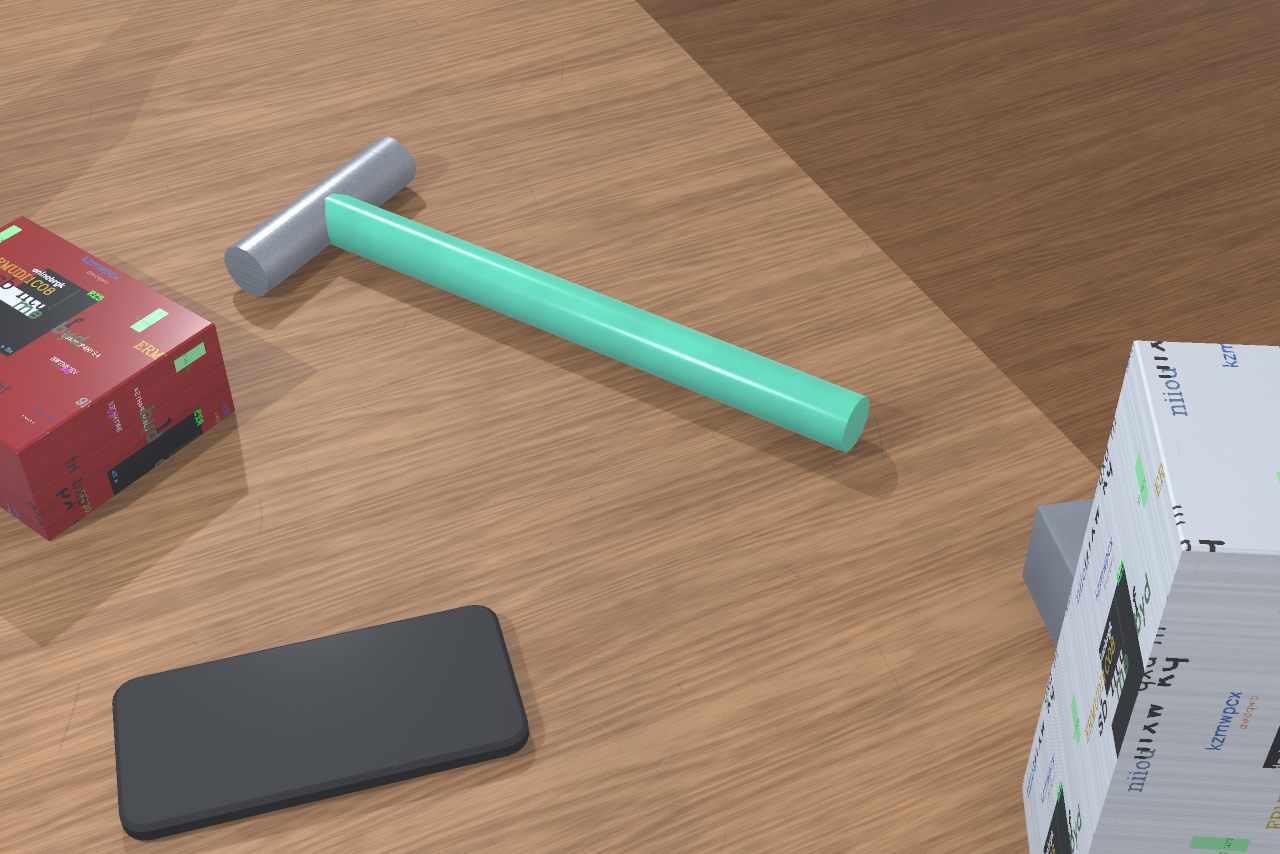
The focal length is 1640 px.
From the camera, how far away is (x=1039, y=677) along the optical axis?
1.968 feet

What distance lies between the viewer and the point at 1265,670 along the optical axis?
0.400m

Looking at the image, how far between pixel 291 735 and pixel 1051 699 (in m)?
0.258

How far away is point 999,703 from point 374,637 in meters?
0.229

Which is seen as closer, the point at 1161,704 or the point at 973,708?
the point at 1161,704

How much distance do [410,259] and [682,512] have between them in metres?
0.194

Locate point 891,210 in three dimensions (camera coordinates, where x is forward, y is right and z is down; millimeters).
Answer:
(2369, 363, -312)

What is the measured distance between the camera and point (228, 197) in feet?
2.730

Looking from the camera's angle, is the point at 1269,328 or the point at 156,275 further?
the point at 1269,328

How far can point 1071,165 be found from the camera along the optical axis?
245.1cm

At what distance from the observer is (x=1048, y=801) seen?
1.695 feet

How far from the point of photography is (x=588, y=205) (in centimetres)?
82.4

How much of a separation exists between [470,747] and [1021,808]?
0.622 feet

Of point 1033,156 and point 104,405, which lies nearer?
point 104,405

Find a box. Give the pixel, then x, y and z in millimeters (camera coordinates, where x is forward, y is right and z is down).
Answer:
(92, 379), at (652, -217, -19)

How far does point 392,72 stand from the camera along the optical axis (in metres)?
0.922

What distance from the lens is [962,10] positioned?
2.804m

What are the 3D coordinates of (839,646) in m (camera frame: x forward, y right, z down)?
(0.611, 0.074, 0.082)
